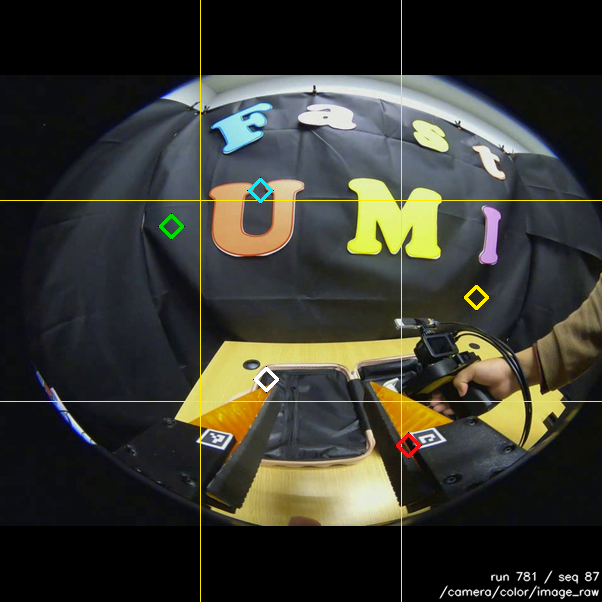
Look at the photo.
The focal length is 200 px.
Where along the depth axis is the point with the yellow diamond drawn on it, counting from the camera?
Maybe 60.2 centimetres.
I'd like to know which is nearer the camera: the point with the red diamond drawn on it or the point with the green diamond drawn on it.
The point with the red diamond drawn on it is closest.
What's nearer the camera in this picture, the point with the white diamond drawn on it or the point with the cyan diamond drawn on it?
The point with the white diamond drawn on it is closer.
